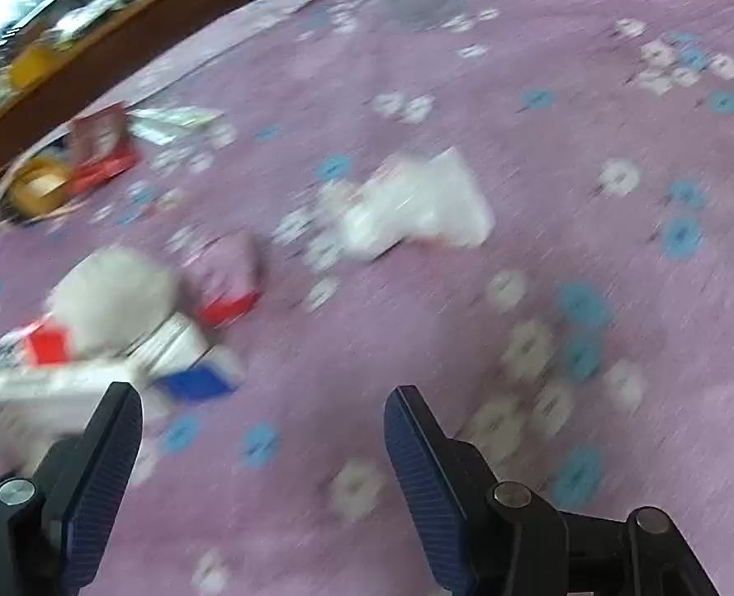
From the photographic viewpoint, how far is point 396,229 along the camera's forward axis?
25.6cm

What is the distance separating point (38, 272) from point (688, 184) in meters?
0.548

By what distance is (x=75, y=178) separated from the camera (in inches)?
18.81

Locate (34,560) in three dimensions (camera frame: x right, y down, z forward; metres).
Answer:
(-0.048, 0.042, 0.058)

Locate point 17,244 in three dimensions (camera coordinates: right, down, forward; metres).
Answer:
(-0.410, -0.059, 0.495)

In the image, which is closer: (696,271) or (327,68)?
(696,271)

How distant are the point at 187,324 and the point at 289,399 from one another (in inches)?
2.75

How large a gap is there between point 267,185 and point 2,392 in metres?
0.234

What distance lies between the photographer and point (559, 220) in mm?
249

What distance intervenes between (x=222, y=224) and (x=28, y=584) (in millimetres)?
325

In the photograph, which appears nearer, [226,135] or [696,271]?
[696,271]

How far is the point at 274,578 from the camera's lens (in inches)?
7.69

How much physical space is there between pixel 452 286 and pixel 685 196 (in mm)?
137

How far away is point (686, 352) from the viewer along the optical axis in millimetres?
185

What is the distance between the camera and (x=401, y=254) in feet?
0.909

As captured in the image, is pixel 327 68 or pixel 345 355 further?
pixel 327 68

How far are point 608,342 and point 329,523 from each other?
142mm

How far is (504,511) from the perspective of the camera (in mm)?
77

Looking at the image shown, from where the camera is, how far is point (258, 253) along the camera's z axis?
323 millimetres

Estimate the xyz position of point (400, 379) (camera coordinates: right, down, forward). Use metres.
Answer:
(0.016, 0.038, 0.234)

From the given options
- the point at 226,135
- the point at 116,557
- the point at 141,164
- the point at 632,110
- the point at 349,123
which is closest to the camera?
the point at 116,557

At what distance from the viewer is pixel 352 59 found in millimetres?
428

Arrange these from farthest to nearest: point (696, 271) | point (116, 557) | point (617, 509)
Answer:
point (116, 557) → point (696, 271) → point (617, 509)
